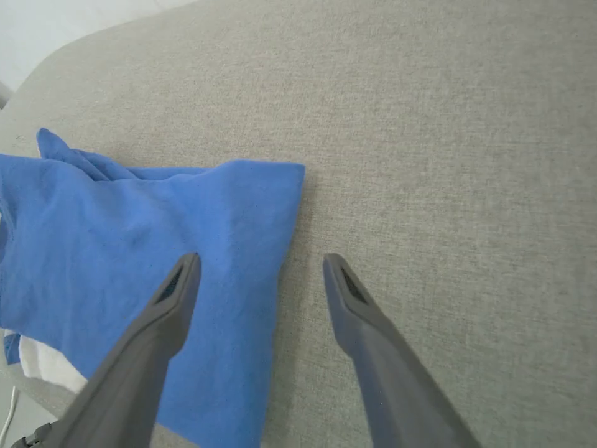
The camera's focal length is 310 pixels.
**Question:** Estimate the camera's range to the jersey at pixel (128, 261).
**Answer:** 162 millimeters

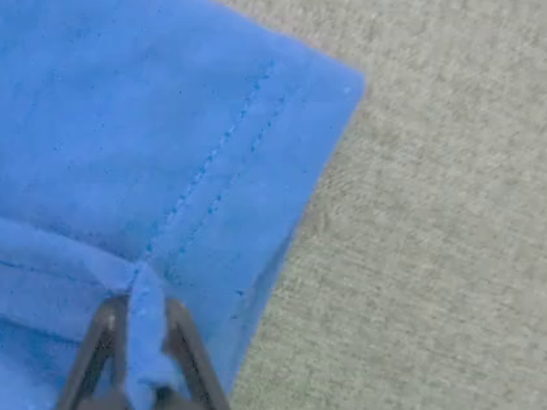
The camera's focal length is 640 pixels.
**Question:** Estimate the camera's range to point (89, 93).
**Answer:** 112 millimeters

